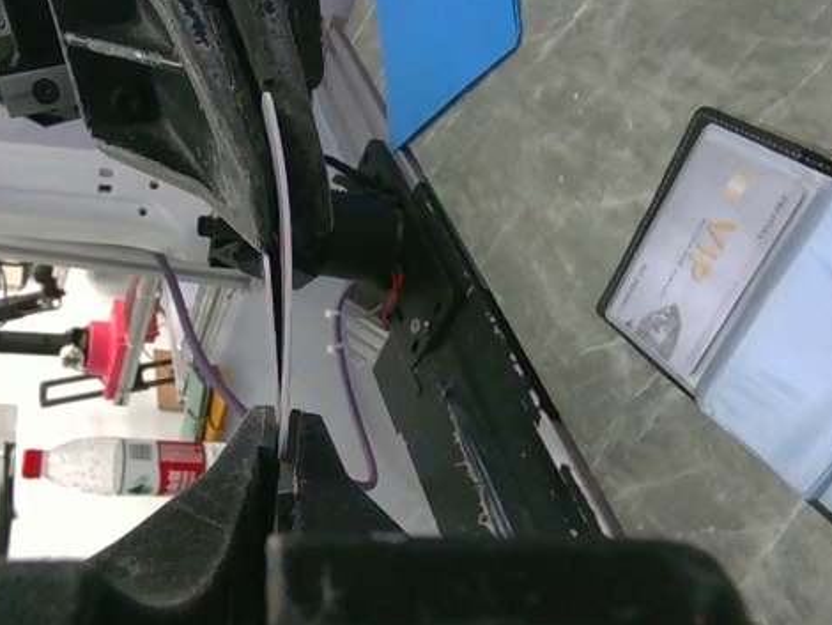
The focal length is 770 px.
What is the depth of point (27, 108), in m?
0.18
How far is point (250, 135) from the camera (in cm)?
12.0
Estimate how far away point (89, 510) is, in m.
3.00
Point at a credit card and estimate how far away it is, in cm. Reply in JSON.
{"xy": [735, 197], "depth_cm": 30.4}
